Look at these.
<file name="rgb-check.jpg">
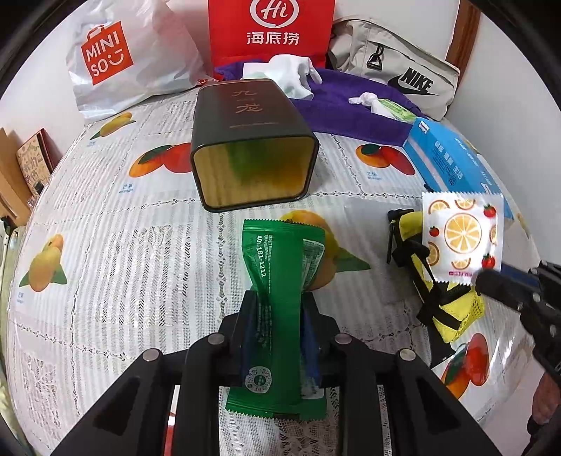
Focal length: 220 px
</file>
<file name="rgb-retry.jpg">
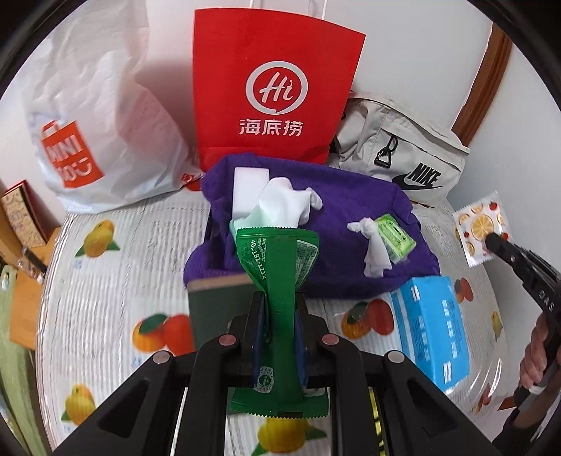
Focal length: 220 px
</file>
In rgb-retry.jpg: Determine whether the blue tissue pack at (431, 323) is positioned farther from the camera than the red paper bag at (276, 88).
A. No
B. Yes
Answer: A
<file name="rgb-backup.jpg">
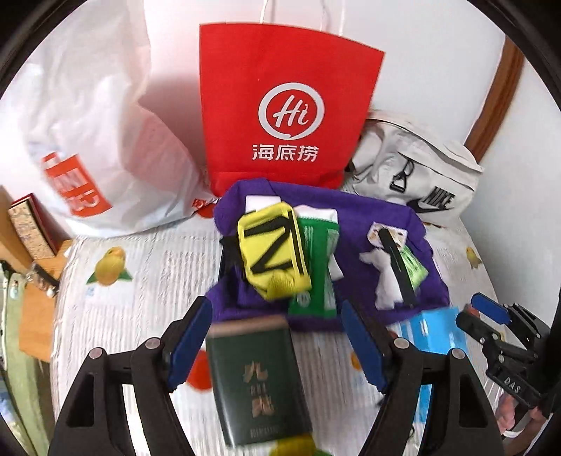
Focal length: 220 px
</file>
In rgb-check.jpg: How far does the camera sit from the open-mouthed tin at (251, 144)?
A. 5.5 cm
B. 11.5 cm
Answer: B
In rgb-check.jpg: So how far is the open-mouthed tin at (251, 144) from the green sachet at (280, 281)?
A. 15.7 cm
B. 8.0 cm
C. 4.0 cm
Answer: B
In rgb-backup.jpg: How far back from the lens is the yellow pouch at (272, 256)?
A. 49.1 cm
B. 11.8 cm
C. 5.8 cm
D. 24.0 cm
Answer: D
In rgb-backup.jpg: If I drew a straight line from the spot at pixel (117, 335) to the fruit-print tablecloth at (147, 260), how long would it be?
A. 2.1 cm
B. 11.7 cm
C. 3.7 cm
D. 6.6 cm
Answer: B
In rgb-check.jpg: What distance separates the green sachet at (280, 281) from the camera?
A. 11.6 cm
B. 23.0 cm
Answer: A
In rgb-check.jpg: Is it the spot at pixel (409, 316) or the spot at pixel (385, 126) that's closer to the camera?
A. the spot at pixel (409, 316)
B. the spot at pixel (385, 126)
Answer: A
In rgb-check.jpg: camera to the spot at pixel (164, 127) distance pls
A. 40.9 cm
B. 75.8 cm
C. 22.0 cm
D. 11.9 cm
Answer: C
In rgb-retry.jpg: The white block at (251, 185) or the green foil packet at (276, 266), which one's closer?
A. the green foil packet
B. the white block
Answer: A
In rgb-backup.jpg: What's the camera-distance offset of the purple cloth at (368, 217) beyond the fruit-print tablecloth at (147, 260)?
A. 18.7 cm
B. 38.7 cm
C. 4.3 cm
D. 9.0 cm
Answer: D
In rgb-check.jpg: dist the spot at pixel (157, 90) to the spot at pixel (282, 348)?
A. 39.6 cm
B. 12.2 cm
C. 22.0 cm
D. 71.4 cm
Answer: A
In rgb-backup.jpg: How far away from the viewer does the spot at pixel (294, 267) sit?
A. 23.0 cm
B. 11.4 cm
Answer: A
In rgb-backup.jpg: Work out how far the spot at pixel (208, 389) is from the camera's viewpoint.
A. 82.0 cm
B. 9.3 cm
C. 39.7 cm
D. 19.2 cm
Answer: D
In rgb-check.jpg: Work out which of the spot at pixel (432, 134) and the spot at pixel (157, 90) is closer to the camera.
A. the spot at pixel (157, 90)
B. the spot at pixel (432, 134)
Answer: B
